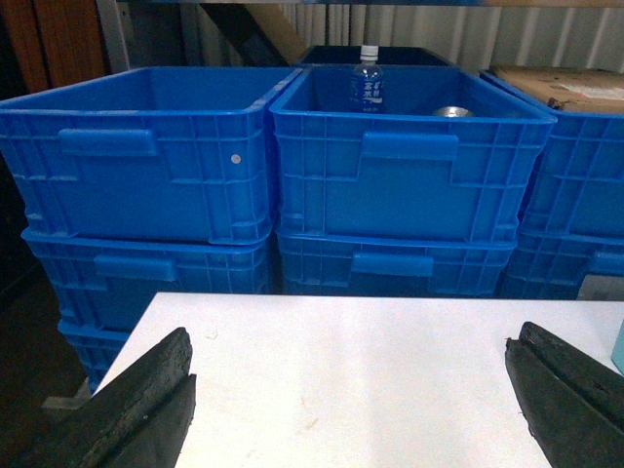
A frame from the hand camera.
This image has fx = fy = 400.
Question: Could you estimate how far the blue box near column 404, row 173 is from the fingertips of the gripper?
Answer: 38.3 cm in a straight line.

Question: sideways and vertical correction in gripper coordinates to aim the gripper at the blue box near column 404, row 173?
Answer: Move the gripper 9.1 cm right and 9.2 cm down.

